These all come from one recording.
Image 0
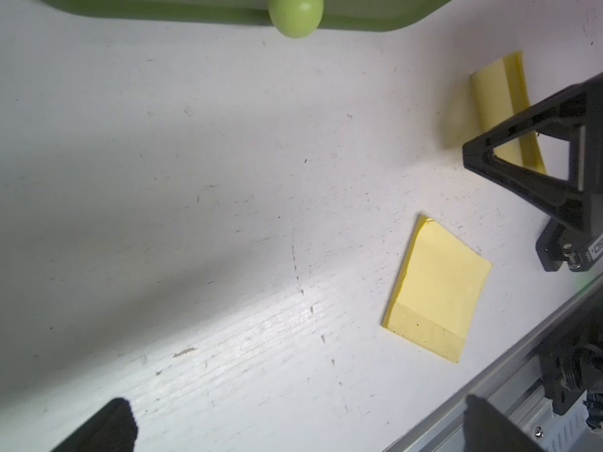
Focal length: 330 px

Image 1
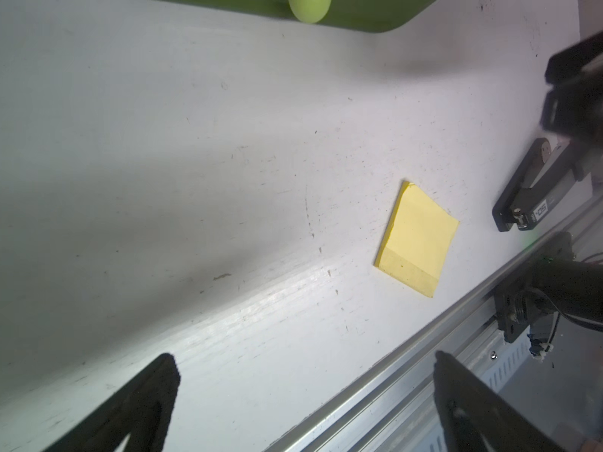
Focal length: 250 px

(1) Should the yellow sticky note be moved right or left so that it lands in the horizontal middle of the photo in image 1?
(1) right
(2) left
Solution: (2)
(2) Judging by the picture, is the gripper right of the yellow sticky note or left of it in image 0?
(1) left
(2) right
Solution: (1)
